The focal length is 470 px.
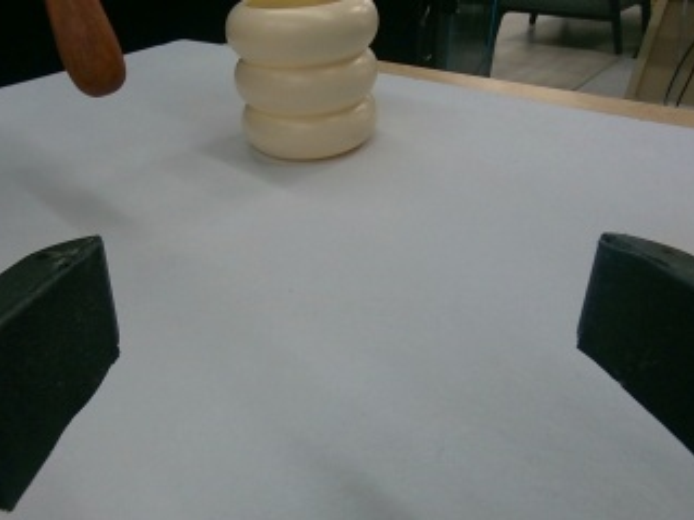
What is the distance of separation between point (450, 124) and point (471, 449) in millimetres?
286

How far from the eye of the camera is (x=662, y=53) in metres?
1.299

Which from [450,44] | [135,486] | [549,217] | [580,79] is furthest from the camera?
[580,79]

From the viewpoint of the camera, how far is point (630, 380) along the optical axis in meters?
0.085

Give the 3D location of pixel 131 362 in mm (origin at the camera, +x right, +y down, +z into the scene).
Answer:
(-92, 44, 194)

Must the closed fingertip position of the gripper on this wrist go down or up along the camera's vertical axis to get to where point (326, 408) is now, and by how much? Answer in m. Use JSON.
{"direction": "down", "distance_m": 0.048}

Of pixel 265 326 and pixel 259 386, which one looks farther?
pixel 265 326

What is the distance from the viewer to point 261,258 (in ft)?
0.817

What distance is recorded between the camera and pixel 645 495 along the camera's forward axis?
0.147m

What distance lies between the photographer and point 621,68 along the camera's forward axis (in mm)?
2723

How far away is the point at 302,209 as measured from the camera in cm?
28.7

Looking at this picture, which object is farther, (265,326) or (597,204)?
(597,204)

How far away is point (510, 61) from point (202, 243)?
10.182 ft

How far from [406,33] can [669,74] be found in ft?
2.439

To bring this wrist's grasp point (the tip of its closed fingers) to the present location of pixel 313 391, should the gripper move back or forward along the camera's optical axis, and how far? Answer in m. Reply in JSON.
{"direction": "forward", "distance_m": 0.068}

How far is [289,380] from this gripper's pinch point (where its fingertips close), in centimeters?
8.6

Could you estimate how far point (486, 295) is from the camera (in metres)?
0.220

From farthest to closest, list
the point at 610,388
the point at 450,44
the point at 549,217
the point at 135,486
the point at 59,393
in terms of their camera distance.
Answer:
the point at 450,44 → the point at 549,217 → the point at 610,388 → the point at 135,486 → the point at 59,393

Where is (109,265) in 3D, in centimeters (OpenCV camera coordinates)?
(-13.0, 0.3, 24.8)

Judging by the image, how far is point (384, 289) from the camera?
0.226 meters

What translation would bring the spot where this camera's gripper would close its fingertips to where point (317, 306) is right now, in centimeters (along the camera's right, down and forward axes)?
(-1.5, 1.5, 10.6)

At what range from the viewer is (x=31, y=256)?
0.076 m

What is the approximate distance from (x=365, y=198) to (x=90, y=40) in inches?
6.80

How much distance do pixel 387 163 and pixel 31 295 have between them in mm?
288

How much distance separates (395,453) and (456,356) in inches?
2.00

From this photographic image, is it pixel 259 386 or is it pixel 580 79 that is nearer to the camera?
pixel 259 386

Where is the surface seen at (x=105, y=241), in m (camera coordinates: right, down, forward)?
(-0.142, -0.011, 0.266)
